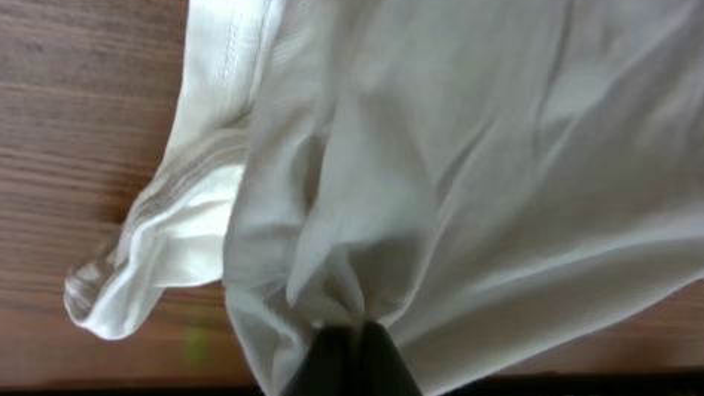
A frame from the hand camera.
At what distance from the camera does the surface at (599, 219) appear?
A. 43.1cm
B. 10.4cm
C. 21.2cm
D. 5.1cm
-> C
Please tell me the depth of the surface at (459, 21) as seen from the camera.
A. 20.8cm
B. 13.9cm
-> B
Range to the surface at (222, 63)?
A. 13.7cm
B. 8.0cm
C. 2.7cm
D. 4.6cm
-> A
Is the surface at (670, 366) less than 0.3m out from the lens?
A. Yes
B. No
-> B
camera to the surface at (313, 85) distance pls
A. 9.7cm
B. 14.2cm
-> B
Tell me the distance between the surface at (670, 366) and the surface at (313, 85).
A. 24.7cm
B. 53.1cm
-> B
